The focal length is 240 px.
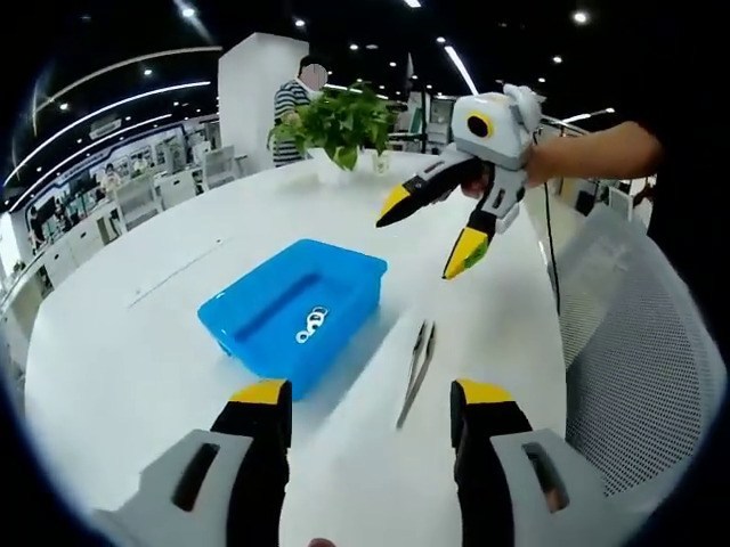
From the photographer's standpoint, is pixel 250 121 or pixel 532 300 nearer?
pixel 532 300

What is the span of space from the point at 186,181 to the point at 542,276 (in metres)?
2.808

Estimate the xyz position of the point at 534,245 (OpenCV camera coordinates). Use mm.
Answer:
(341, -61, 415)

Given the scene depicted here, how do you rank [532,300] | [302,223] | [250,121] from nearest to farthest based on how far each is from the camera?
[532,300] < [302,223] < [250,121]

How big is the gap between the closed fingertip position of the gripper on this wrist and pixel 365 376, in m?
0.089

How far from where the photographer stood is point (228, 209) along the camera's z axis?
0.591 metres

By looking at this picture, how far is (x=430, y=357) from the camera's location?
215 millimetres

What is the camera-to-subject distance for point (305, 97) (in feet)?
4.013

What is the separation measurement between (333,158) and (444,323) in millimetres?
573

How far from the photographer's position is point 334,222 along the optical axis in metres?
0.473

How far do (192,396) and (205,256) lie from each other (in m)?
0.290

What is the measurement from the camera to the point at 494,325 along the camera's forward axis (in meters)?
0.245

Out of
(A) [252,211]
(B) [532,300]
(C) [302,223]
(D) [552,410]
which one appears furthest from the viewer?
(A) [252,211]

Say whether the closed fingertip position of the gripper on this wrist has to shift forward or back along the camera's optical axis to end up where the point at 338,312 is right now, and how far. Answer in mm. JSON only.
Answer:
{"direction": "forward", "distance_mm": 80}

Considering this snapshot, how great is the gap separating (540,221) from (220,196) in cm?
358.3

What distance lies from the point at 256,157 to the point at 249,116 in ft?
2.000

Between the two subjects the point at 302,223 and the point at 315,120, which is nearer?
the point at 302,223

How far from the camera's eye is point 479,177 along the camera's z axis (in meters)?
0.228

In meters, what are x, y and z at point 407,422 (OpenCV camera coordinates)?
(0.029, 0.115, 0.162)

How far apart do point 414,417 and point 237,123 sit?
3.619 meters

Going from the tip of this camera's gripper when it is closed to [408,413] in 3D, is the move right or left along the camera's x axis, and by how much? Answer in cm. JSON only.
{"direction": "right", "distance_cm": 2.7}

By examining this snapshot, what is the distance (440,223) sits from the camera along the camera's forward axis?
18.95 inches

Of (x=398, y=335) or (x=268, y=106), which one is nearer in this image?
(x=398, y=335)

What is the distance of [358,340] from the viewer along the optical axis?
0.233 m

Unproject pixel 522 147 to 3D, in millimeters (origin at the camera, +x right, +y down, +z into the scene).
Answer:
(137, -115, 163)

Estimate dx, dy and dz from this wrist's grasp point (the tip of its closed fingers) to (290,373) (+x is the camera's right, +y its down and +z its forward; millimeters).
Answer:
(-58, 9, 34)

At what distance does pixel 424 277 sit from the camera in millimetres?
322
